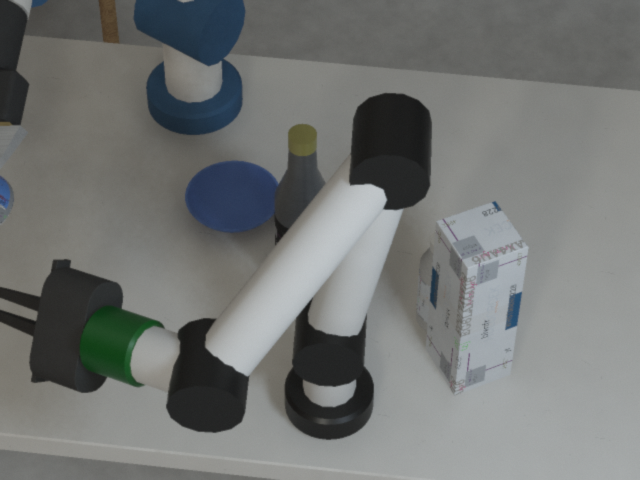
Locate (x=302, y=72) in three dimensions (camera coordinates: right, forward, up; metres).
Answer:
(-0.022, 2.218, 0.208)

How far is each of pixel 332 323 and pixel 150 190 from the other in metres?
0.430

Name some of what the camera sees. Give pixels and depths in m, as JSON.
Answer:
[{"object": "bowl", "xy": [232, 196], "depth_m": 2.073}]

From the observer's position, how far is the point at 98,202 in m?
2.071

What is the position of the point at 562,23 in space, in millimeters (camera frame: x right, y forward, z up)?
(459, 3380, 410)

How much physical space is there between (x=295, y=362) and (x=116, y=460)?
23.9 cm

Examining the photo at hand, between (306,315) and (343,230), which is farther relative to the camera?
(306,315)

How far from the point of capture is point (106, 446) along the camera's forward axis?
184.8 cm

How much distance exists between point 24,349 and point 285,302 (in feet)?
1.483

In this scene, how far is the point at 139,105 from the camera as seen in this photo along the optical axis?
85.72 inches

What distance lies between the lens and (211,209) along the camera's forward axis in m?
2.060

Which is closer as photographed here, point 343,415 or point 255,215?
point 343,415

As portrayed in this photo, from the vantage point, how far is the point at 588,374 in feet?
6.270

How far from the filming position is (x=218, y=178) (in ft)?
6.830

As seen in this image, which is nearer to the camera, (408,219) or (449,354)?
(449,354)

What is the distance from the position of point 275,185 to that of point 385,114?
0.504 metres

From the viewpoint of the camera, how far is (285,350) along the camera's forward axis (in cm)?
193.0

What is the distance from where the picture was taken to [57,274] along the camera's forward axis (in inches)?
66.44
